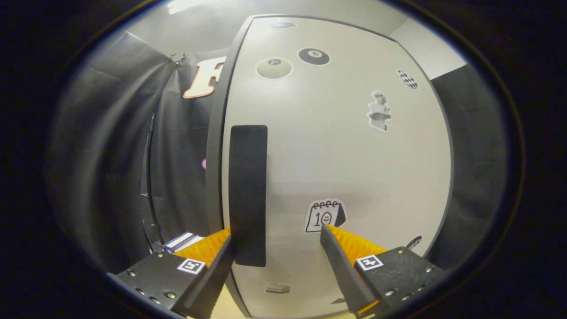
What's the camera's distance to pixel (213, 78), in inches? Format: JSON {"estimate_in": 23.8}
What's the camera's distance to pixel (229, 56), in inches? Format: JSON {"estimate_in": 6.4}
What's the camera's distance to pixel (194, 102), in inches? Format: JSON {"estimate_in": 23.9}
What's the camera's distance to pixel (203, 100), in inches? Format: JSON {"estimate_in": 23.8}
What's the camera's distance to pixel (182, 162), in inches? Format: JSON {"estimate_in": 23.1}
